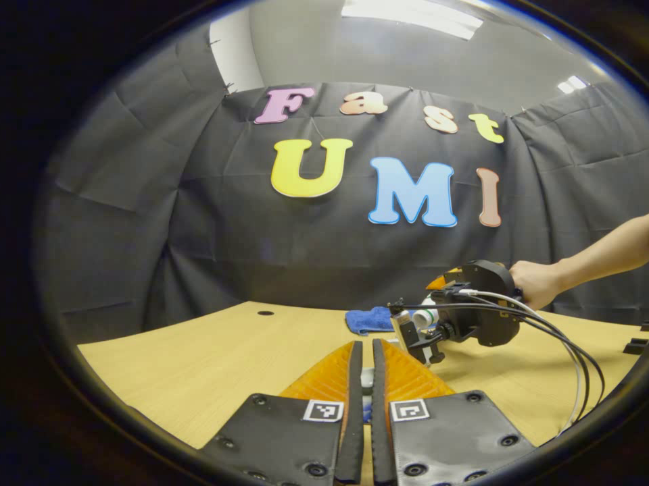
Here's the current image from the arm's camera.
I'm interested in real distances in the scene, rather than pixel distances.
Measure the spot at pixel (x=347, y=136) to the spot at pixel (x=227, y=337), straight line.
Best guess: 97.6cm.
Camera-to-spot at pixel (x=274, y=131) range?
Close to 90.9cm.
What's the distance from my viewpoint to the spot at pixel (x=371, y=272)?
About 80.8cm from the camera.
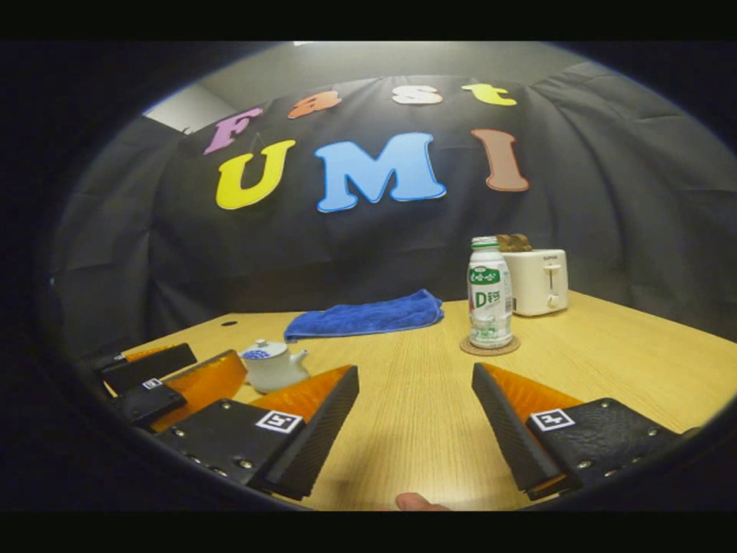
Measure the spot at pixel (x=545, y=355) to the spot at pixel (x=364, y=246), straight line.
Best guess: 52.6cm.
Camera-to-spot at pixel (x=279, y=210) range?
Close to 66.1cm.
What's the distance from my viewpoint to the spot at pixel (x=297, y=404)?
About 8.9cm from the camera.
